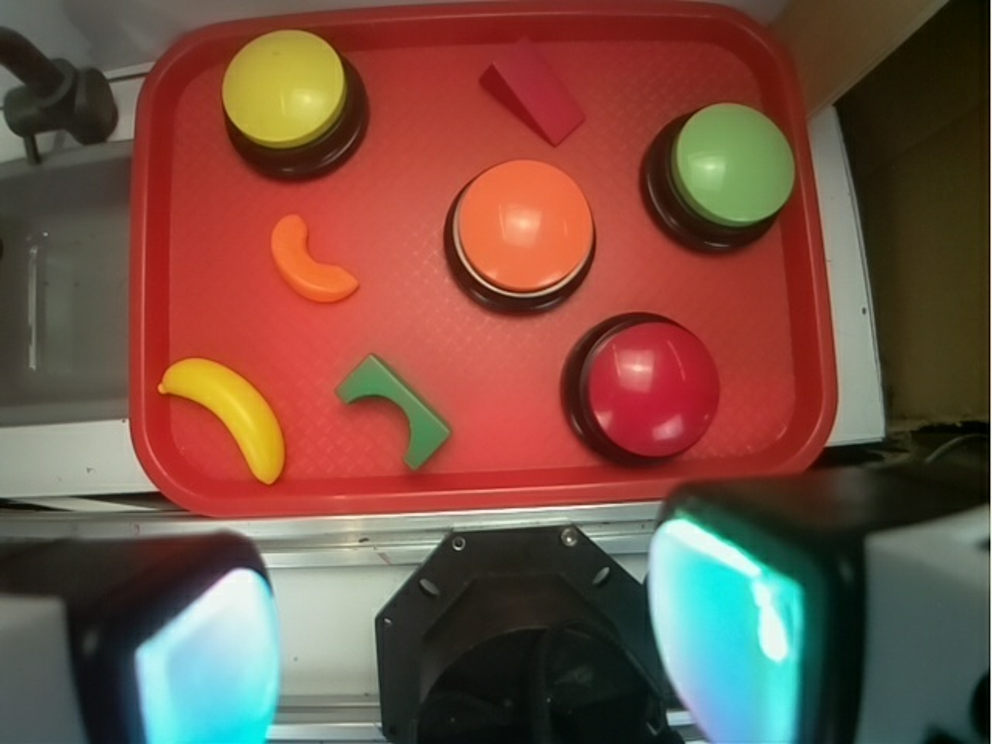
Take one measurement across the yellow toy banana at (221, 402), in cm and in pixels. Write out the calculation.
Actual span ≈ 8.2 cm
Endpoints: (176, 362), (284, 458)
Span in the image = √((284 − 176)² + (458 − 362)²) = 144 px
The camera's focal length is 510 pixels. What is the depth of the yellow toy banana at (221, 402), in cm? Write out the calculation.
Distance from the camera = focal length × actual span ÷ span in the image = 510 × 8.2 ÷ 144 = 29.0 cm
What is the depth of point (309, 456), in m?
0.29
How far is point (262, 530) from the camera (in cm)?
28.7
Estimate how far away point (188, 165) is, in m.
0.31
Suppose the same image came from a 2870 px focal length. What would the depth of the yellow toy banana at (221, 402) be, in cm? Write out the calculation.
Distance from the camera = focal length × actual span ÷ span in the image = 2870 × 8.2 ÷ 144 = 163.4 cm
